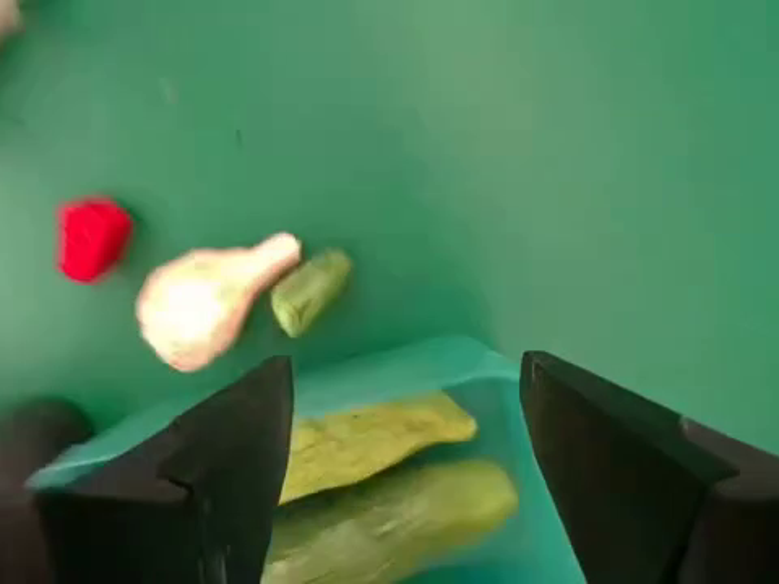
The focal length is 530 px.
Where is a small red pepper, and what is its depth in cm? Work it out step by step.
Pixel: (96, 224)
Edges: (95, 197), (95, 281)
Span in pixels = 281 - 197 = 84 px
Real span ~ 3.6 cm
Distance from the camera = focal length * real span / span in pixels = 530 * 3.6 / 84 = 22.7 cm
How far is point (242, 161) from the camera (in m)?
0.223
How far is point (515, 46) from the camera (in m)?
0.204
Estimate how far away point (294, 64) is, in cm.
21.3
